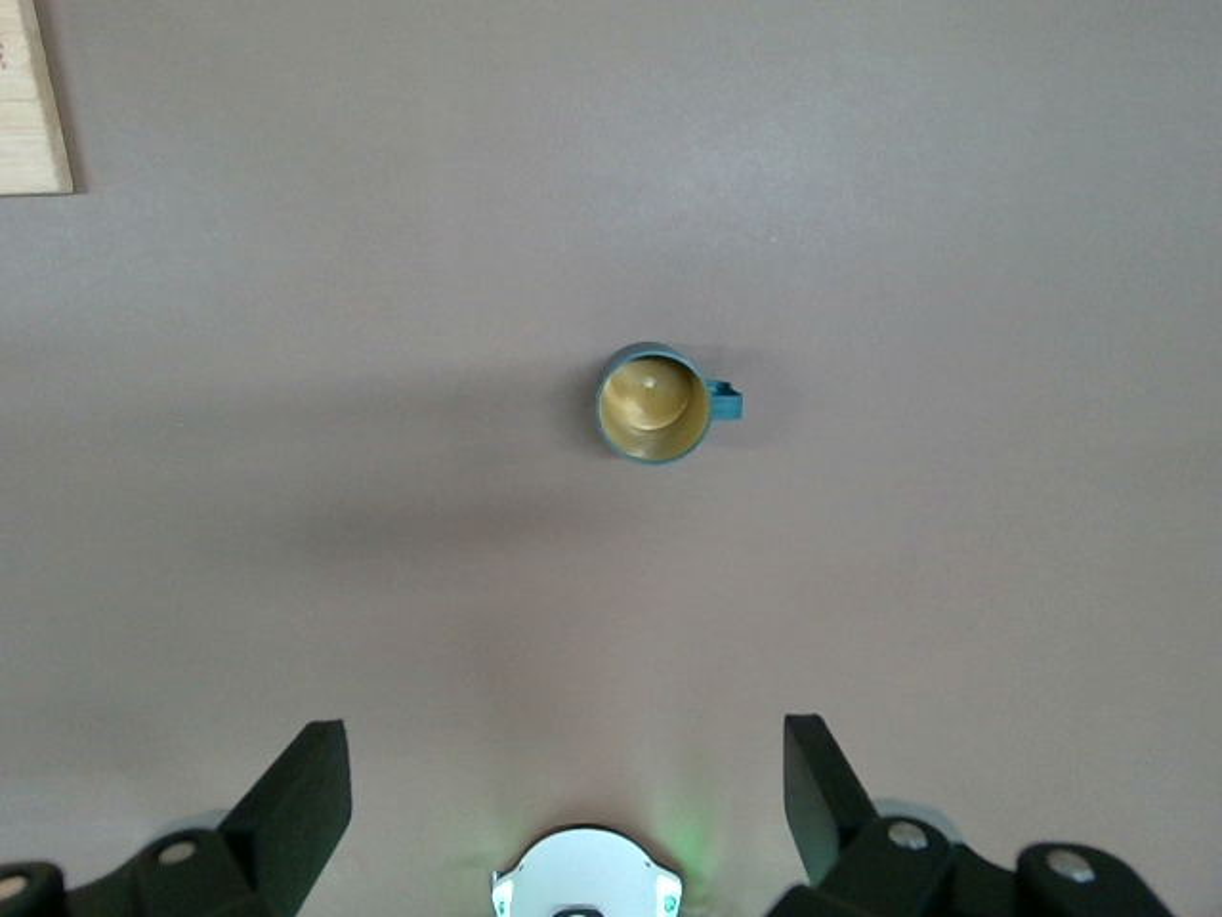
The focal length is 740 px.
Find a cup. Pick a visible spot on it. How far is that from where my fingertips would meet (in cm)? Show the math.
Where the fingertips would meet: at (567, 730), depth ≈ 16.4 cm
Cup: at (659, 405), depth ≈ 60.5 cm
Forward = object depth - fingertip depth = 60.5 - 16.4 = 44.1 cm
Right of the fingertips ≈ 4.7 cm
Down from the fingertips ≈ -10.5 cm
Total distance = sqrt(forward^2 + right^2 + down^2) = sqrt(44.1^2 + 4.7^2 + (-10.5)^2) = 45.6 cm
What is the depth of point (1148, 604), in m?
0.658
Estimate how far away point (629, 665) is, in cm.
68.1
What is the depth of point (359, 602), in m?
0.666
